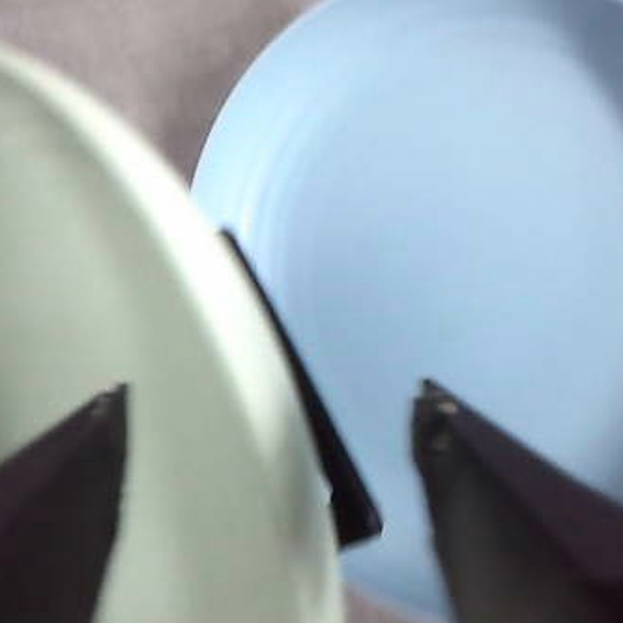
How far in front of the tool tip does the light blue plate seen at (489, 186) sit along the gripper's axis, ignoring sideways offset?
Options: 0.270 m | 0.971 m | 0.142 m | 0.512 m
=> 0.142 m
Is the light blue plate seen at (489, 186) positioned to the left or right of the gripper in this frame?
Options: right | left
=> right
